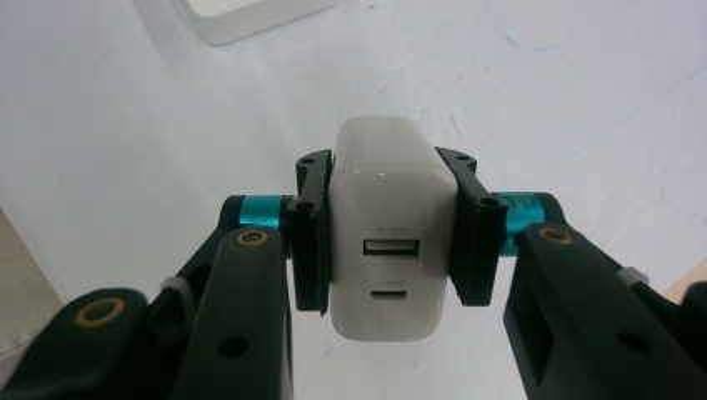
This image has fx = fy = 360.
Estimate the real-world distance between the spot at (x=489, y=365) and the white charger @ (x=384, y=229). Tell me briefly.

~178mm

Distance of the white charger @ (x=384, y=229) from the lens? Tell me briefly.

Estimated at 91mm.

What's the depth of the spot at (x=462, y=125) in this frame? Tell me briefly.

Its depth is about 228mm.

